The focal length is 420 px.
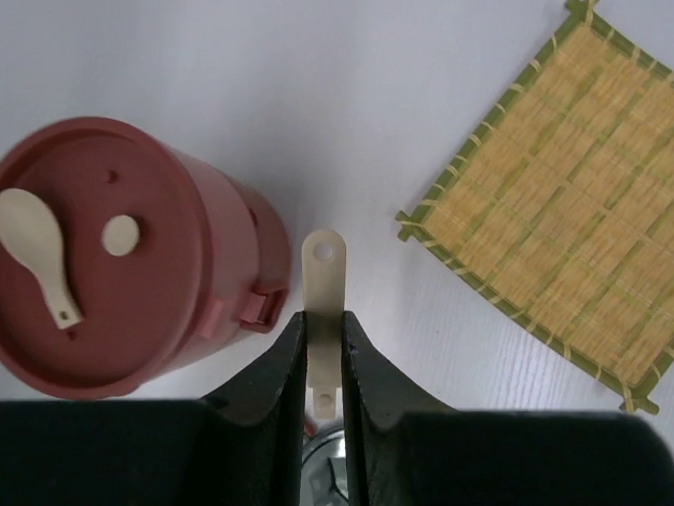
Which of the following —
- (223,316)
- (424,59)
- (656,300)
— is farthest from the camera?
(424,59)

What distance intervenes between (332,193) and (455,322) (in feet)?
0.48

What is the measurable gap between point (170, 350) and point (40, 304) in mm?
87

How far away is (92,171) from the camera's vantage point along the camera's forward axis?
22.3 cm

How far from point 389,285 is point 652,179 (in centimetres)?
20.9

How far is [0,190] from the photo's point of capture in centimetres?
22.8

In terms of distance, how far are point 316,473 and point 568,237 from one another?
0.888ft

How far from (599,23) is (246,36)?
28.2 cm

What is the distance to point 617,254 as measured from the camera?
1.026 feet

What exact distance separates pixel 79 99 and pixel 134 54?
72 mm

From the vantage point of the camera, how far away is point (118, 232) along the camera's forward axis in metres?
0.21

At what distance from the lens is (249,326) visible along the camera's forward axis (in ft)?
0.86

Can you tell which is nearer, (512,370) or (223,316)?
(223,316)

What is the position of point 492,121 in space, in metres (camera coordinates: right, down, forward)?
(0.121, -0.102, 0.329)

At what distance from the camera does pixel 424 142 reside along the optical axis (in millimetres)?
347

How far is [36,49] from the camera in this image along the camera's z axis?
423mm

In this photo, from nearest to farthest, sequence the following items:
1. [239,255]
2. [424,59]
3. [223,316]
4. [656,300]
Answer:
[223,316]
[239,255]
[656,300]
[424,59]

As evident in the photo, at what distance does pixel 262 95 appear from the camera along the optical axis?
37.5cm

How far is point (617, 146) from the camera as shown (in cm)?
31.5

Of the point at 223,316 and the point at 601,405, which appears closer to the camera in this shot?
the point at 223,316

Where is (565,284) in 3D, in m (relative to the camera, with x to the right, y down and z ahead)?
(0.172, 0.024, 0.317)

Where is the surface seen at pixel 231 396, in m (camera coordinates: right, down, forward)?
(-0.019, 0.026, 0.075)
